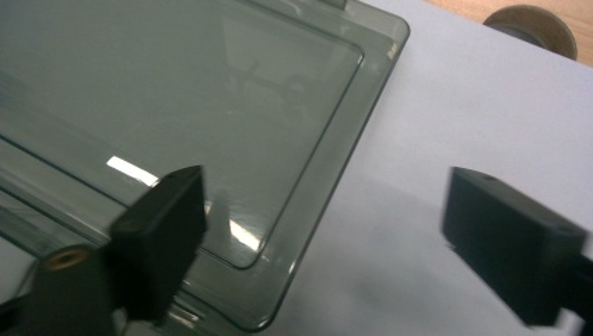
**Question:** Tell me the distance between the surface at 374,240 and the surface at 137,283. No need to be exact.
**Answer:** Straight line: 0.09 m.

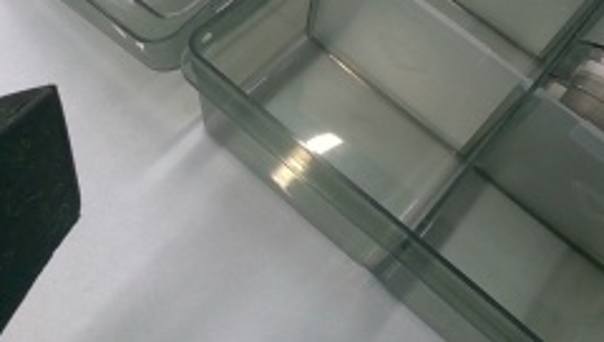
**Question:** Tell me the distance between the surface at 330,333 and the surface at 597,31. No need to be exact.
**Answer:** Straight line: 0.11 m.

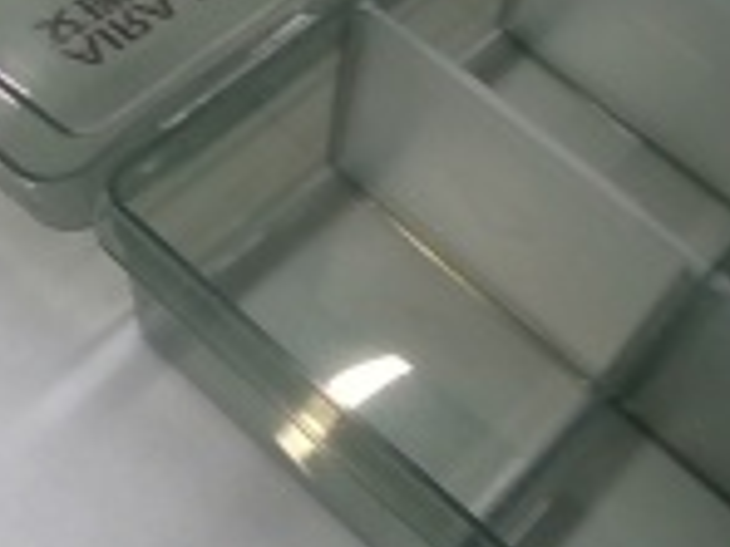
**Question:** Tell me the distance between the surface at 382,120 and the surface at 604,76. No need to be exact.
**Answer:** Straight line: 0.05 m.

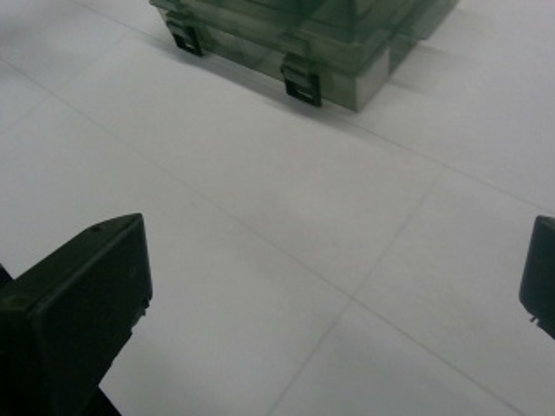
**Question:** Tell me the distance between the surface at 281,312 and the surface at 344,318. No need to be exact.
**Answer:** Straight line: 0.03 m.

